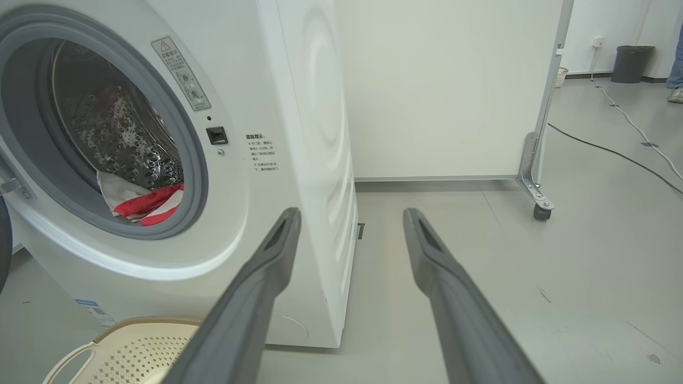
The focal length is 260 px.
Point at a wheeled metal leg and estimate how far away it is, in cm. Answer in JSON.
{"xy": [544, 207], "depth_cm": 78.8}
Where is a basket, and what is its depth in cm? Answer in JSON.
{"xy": [134, 351], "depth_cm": 51.3}
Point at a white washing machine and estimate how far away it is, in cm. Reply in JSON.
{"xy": [164, 92], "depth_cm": 29.9}
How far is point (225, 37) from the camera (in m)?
0.248
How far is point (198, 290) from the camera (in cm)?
46.9
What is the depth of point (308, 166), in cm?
36.2
